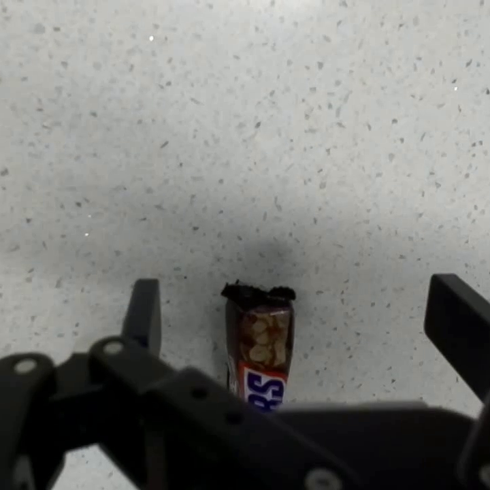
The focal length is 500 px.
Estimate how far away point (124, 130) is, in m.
0.20
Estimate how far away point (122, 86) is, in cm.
19.4
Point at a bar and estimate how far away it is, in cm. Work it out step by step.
Pixel: (263, 340)
Edge pixels: (227, 344), (292, 347)
Span in the image = √((292 - 227)² + (347 - 344)²) = 65 px
Real span ≈ 2.9 cm
Depth = focal length · real span / span in the image = 500 · 2.9 / 65 = 22.3 cm
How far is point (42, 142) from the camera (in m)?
0.20
